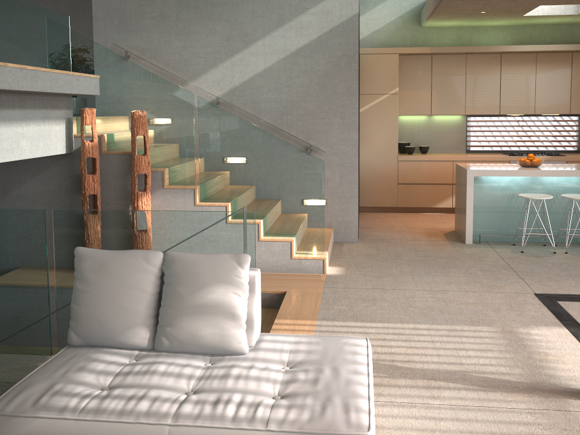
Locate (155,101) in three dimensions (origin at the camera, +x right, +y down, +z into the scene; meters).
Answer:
(-1.35, -1.17, 5.63)

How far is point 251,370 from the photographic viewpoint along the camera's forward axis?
8.85ft

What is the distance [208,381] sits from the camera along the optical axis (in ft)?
8.58

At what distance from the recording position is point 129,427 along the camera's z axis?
91.1 inches

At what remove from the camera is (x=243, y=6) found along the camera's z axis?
6627mm

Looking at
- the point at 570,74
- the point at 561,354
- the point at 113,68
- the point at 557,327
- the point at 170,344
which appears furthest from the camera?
the point at 570,74

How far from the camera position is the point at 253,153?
5.60 m

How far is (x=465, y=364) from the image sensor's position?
367cm

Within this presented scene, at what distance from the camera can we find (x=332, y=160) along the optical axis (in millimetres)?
6841

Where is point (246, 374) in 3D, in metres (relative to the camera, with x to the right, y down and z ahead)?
(-0.20, 0.71, 2.65)

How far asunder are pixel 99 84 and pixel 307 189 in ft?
7.77

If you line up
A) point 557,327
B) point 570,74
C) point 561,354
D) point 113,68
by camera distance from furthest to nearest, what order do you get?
point 570,74 > point 113,68 > point 557,327 > point 561,354

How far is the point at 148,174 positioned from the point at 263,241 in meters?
1.30

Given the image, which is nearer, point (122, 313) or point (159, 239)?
point (122, 313)

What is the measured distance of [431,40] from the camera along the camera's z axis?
8928 millimetres

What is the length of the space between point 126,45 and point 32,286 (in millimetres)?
4041

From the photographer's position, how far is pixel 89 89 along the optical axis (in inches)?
212

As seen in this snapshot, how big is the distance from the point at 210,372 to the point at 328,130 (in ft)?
14.8

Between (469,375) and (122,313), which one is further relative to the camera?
(469,375)

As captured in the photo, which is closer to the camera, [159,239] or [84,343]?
[84,343]

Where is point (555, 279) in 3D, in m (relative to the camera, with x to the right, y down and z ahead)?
(2.52, 0.58, 5.41)

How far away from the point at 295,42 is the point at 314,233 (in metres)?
2.45

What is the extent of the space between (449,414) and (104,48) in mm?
4595
